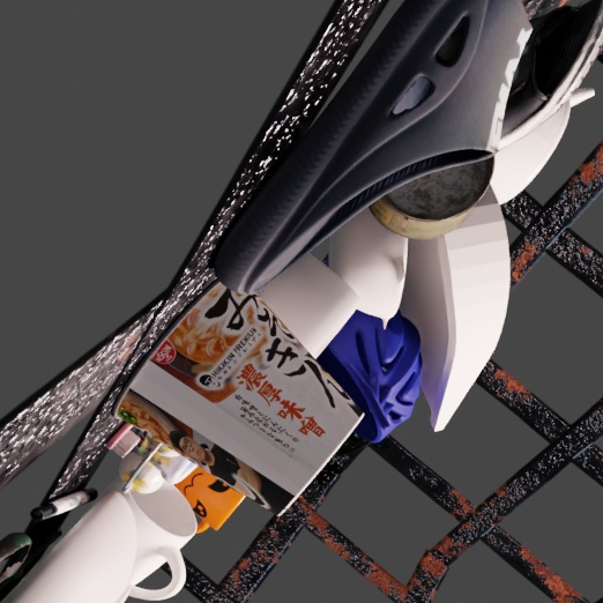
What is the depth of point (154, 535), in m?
0.86
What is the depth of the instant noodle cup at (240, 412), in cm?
67.9
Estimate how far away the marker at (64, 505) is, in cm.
73.7
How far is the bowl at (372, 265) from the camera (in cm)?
87.2
